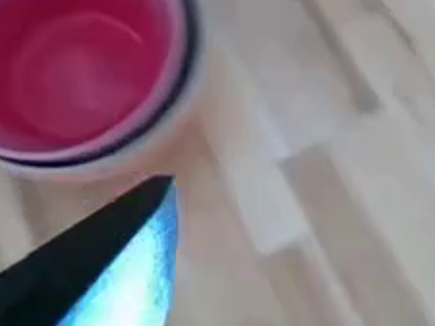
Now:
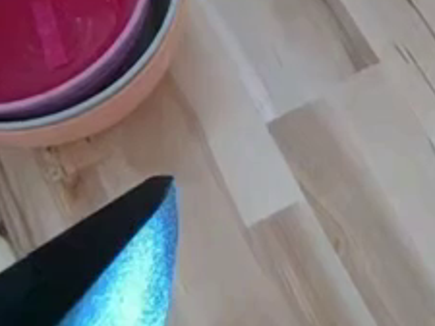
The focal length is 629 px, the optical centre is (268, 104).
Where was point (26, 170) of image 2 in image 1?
[61, 204]
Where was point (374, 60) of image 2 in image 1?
[378, 105]
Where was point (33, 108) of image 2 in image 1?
[76, 155]
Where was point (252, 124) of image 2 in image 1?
[266, 162]
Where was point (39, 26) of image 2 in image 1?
[74, 69]
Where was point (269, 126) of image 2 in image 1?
[281, 164]
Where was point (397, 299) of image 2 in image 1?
[393, 325]
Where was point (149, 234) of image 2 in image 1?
on the gripper
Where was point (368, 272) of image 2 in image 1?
[368, 300]
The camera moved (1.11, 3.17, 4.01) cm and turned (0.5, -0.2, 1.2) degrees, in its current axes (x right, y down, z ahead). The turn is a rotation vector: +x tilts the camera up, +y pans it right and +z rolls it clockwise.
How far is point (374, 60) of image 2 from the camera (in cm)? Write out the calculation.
Match in image 1: (378, 105)
Lens distortion: small
With the camera's turn undone = (378, 105) rotated by (-0.5, 0.2, -1.2) degrees = (380, 108)
Shift in y = 108 - 60 = 48 px
Pixels from centre = 108 - 104 = 4 px
Depth = (focal length * move down - pixels from centre * move ahead) / shift = (629 * 3.17 - 4 * 4.01) / 48 = (1993.93 - 16.04) / 48 = 1977.89 / 48 = 41.2 cm
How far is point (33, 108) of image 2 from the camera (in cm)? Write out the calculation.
Match in image 1: (76, 155)
Lens distortion: small
With the camera's turn undone = (76, 155) rotated by (-0.5, 0.2, -1.2) degrees = (79, 164)
Shift in y = 164 - 108 = 56 px
Pixels from centre = 164 - 104 = 60 px
Depth = (focal length * move down - pixels from centre * move ahead) / shift = (629 * 3.17 - 60 * 4.01) / 56 = (1993.93 - 240.6) / 56 = 1753.33 / 56 = 31.3 cm
